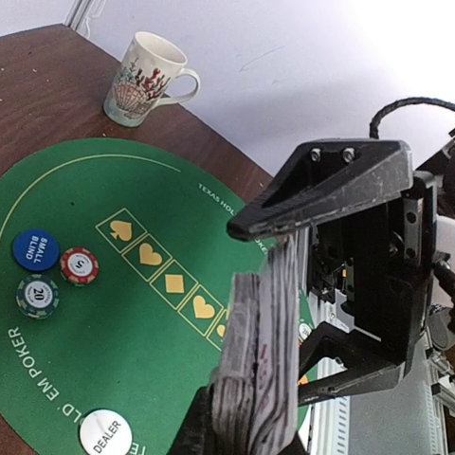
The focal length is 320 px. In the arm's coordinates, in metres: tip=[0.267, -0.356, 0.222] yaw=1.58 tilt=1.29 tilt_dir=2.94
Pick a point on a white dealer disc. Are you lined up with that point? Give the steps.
White dealer disc: pixel (105, 433)
Going straight down, the gripper lands at: (238, 400)
Offset right in the image ≈ 0.007 m (as if seen from straight overhead; perspective puts the point's pixel left of the landing spot)
Offset up in the image ≈ 0.009 m (as if seen from straight overhead; perspective puts the point's pixel below the landing spot)
Image right, in the arm's axes = (cos(yaw), sin(yaw)) = (cos(1.58), sin(1.58)) = (-0.009, 1.000)
Image up, in the arm's axes = (-sin(yaw), cos(yaw)) = (-1.000, -0.009)
Move = offset right × image right + offset up × image up = 0.007 × (-0.009, 1.000) + 0.009 × (-1.000, -0.009) = (-0.009, 0.007) m
Goal = tip + move = (0.267, -0.356) + (-0.009, 0.007) = (0.258, -0.349) m
Length of the move = √((-0.009)² + 0.007²) = 0.011 m
Lined up (within 0.02 m)? 0.011 < 0.02, so yes
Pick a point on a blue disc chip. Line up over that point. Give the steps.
Blue disc chip: pixel (35, 248)
Going straight down, the gripper lands at: (238, 400)
Offset right in the image ≈ -0.109 m
Offset up in the image ≈ 0.156 m
Image right, in the arm's axes = (cos(yaw), sin(yaw)) = (cos(1.58), sin(1.58)) = (-0.009, 1.000)
Image up, in the arm's axes = (-sin(yaw), cos(yaw)) = (-1.000, -0.009)
Move = offset right × image right + offset up × image up = -0.109 × (-0.009, 1.000) + 0.156 × (-1.000, -0.009) = (-0.155, -0.110) m
Goal = tip + move = (0.267, -0.356) + (-0.155, -0.110) = (0.112, -0.466) m
Length of the move = √((-0.155)² + (-0.110)²) = 0.190 m
Lined up before moving (within 0.02 m)? 0.190 ≥ 0.02, so no
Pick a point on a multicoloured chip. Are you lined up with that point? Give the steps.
Multicoloured chip: pixel (80, 269)
Going straight down, the gripper lands at: (238, 400)
Offset right in the image ≈ -0.057 m
Offset up in the image ≈ 0.154 m
Image right, in the arm's axes = (cos(yaw), sin(yaw)) = (cos(1.58), sin(1.58)) = (-0.009, 1.000)
Image up, in the arm's axes = (-sin(yaw), cos(yaw)) = (-1.000, -0.009)
Move = offset right × image right + offset up × image up = -0.057 × (-0.009, 1.000) + 0.154 × (-1.000, -0.009) = (-0.153, -0.058) m
Goal = tip + move = (0.267, -0.356) + (-0.153, -0.058) = (0.114, -0.414) m
Length of the move = √((-0.153)² + (-0.058)²) = 0.164 m
Lined up (within 0.02 m)? 0.164 ≥ 0.02, so no
